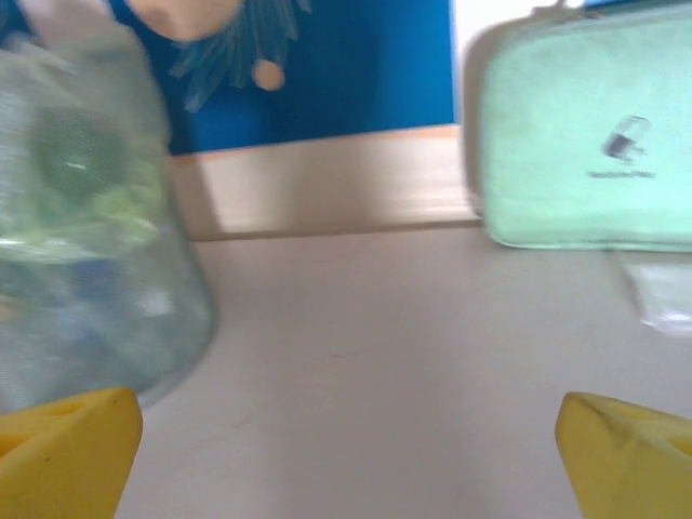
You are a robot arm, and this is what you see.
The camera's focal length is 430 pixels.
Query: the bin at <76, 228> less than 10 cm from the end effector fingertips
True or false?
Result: False
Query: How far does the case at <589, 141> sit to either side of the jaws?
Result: Something like 22.7 cm right.
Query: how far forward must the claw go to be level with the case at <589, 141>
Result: Looks like 33.8 cm.
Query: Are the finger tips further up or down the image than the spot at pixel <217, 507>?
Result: In the image, the finger tips appear further up.
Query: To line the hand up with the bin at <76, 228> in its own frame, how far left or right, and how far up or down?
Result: You'd move 18.3 cm left and 3.7 cm down.
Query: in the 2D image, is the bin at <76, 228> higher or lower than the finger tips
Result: The bin at <76, 228> is higher in the 2D image.
